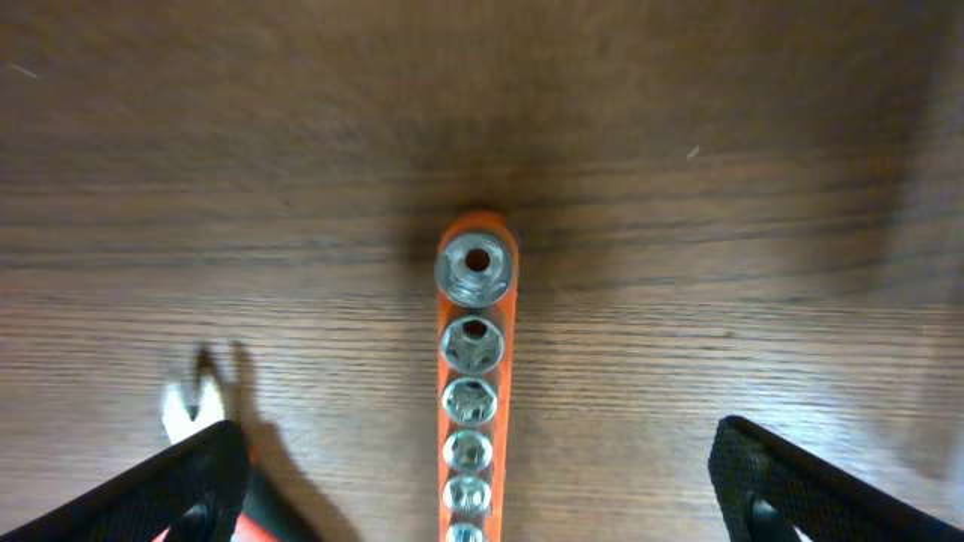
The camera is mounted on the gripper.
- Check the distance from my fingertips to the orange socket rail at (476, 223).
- 4.7 cm
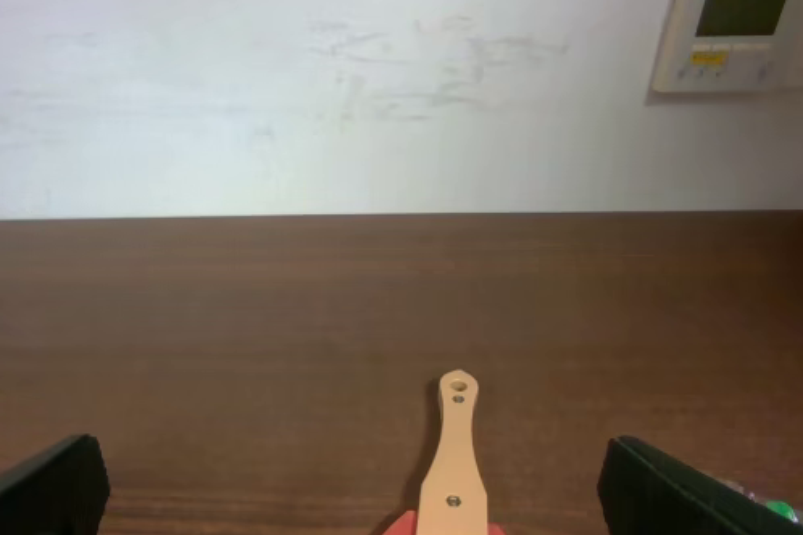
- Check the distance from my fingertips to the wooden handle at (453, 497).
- 20.1 cm
